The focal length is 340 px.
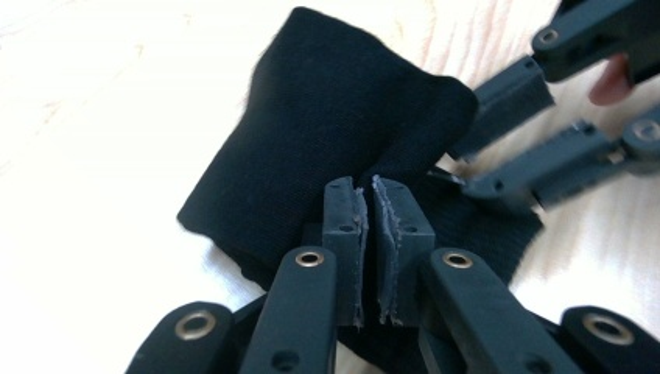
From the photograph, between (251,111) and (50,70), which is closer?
(251,111)

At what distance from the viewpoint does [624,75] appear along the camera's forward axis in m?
0.127

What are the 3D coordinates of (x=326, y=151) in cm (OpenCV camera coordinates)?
(-0.1, -1.0, 9.2)

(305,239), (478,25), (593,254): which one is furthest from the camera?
(478,25)

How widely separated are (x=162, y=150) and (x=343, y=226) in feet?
0.336

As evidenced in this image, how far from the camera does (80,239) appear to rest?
0.396ft

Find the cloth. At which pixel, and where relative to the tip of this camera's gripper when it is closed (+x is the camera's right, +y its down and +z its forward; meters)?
(327,117), offset (-0.010, -0.027, -0.020)

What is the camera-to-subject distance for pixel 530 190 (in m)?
0.103

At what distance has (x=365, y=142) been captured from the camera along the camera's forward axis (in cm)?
9.6

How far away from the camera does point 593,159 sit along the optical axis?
3.80 inches

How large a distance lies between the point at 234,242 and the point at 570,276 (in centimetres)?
11.8

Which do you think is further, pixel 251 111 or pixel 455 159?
pixel 455 159

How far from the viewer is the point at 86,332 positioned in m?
0.106

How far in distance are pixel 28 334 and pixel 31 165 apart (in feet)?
0.223

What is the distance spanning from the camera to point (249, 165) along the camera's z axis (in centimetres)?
8.9

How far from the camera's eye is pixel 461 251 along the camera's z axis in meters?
0.071

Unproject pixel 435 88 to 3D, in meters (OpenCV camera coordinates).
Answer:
(0.031, -0.029, 0.099)

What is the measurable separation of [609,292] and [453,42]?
0.138 metres
